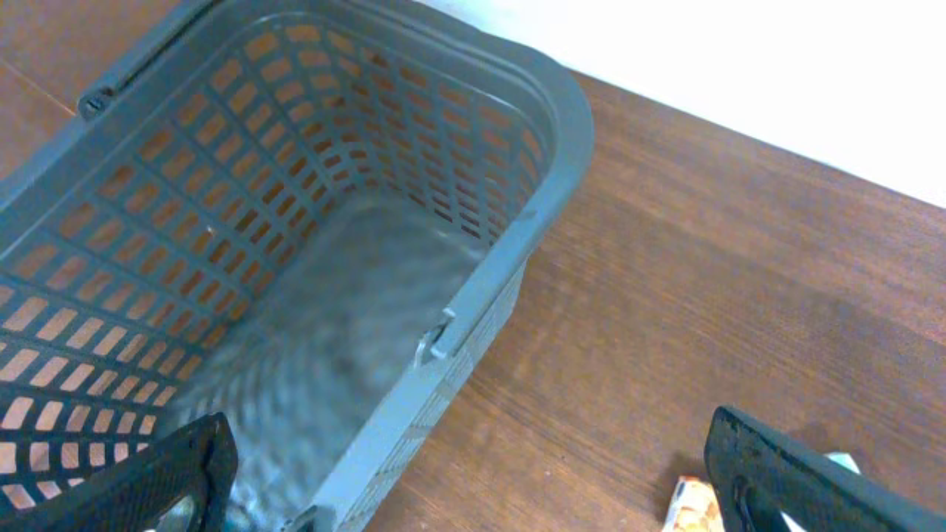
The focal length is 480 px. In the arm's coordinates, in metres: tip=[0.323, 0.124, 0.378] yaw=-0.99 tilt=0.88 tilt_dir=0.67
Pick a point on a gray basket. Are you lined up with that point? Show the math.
Gray basket: at (284, 212)
Spot straight below the gripper: (519, 471)
Error right in the image ~ -0.228 m
Error up in the image ~ 0.242 m
Image right, in the arm's axes = (cos(yaw), sin(yaw)) = (cos(-0.99), sin(-0.99)) = (0.549, -0.836)
Image up, in the arm's axes = (-sin(yaw), cos(yaw)) = (0.836, 0.549)
Move = error right * image right + error up * image up = -0.228 * (0.549, -0.836) + 0.242 * (0.836, 0.549) = (0.077, 0.323) m
Target = tip + move = (0.323, 0.124) + (0.077, 0.323) = (0.400, 0.447) m
Length of the move = sqrt(0.077**2 + 0.323**2) = 0.332 m
Lined up (within 0.02 m)? 0.332 >= 0.02, so no
